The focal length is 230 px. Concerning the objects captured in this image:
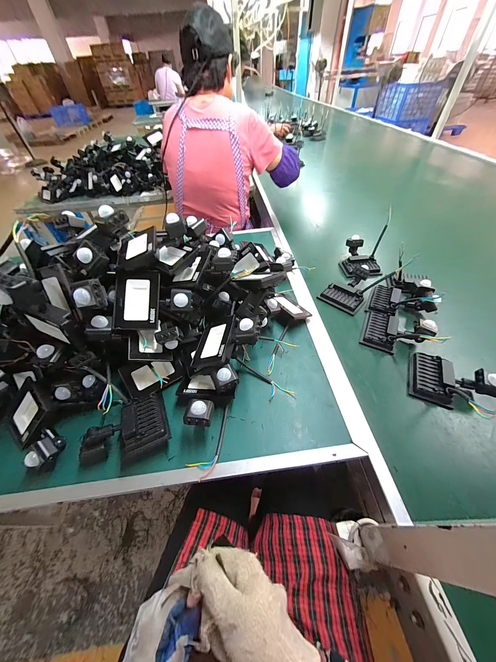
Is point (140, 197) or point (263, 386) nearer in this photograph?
point (263, 386)

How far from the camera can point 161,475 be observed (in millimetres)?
366

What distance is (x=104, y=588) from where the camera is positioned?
0.791m

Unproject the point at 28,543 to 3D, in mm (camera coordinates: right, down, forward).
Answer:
(-823, 796, 855)

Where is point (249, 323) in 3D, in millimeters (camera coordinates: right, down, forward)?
(3, -13, 379)

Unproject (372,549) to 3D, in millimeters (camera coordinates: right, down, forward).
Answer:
(199, 348, 365)

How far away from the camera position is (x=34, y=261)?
432mm

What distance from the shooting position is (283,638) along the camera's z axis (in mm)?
221

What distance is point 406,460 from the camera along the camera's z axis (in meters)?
0.382

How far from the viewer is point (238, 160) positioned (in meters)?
0.786

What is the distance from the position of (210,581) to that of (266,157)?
42.18 inches

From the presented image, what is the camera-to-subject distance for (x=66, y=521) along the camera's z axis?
0.891 metres

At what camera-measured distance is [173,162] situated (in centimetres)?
83.8

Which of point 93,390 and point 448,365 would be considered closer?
point 93,390

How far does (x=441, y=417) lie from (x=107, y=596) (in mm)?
1174

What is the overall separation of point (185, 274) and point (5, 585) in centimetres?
127.4

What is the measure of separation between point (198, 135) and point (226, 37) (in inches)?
11.30

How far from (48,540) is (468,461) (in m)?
1.351

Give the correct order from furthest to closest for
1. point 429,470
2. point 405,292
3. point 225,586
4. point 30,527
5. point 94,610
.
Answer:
1. point 30,527
2. point 94,610
3. point 405,292
4. point 429,470
5. point 225,586

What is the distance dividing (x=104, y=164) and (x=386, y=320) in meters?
1.490

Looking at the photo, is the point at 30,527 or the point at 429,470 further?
the point at 30,527

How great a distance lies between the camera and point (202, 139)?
0.735 metres

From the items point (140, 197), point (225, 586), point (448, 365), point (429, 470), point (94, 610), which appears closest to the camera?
point (225, 586)
